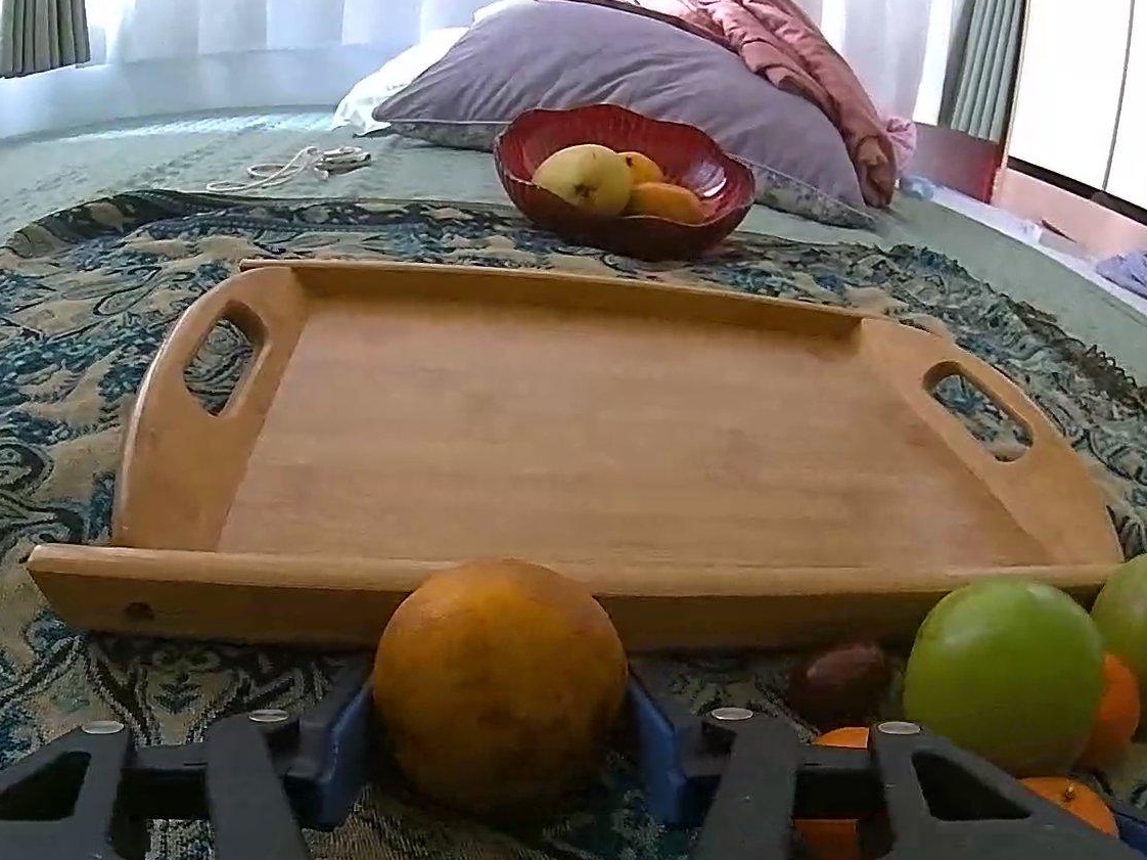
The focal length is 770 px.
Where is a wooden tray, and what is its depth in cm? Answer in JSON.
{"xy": [744, 471], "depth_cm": 27.4}
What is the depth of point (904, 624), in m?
0.200
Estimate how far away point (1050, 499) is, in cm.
25.7
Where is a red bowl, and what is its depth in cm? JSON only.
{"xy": [693, 162], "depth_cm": 62.6}
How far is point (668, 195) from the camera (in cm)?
56.9
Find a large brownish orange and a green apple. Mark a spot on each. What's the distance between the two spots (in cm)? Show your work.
Large brownish orange: pixel (500, 674), depth ≈ 14.0 cm
Green apple: pixel (1006, 670), depth ≈ 14.7 cm
Difference across the image ≈ 11.8 cm
Depth difference = 14.7 − 14.0 = 0.7 cm
Total distance = √(difference across the image² + depth difference²) = √(11.8² + 0.7²) = 11.8 cm
